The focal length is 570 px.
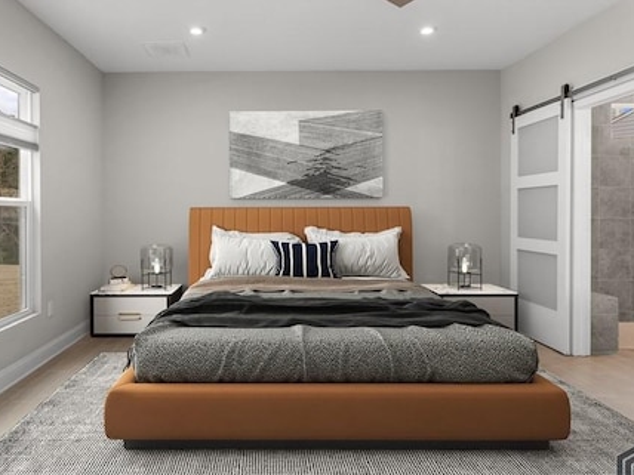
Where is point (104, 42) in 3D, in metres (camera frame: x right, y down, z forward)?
(-1.71, -1.57, 4.41)

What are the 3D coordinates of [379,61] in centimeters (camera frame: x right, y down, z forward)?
(56, -160, 519)

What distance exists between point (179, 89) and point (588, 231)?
375cm

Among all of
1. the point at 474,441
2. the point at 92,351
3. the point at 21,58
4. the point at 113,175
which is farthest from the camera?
the point at 113,175

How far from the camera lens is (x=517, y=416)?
2.66 m

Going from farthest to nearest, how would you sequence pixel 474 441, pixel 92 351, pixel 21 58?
pixel 92 351 → pixel 21 58 → pixel 474 441

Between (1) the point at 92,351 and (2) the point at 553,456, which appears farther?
(1) the point at 92,351

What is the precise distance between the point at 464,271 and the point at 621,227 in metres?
1.83

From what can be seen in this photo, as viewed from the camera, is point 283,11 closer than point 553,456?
No

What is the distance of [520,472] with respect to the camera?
8.25 feet

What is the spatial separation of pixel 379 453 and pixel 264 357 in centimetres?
68

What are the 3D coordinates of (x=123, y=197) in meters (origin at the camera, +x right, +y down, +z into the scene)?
(-1.90, -0.39, 5.44)

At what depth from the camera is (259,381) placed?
2.66 metres

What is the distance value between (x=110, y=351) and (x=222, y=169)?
79.2 inches

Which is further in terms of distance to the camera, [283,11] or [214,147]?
[214,147]

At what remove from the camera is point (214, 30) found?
13.8 feet

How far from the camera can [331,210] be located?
5.40 m

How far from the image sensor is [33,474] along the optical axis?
2334 millimetres

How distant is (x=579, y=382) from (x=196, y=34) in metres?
3.66

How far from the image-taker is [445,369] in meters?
2.72

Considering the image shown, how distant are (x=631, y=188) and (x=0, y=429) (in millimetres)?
5851

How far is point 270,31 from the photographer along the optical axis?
4286 millimetres

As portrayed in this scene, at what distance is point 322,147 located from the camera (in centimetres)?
548
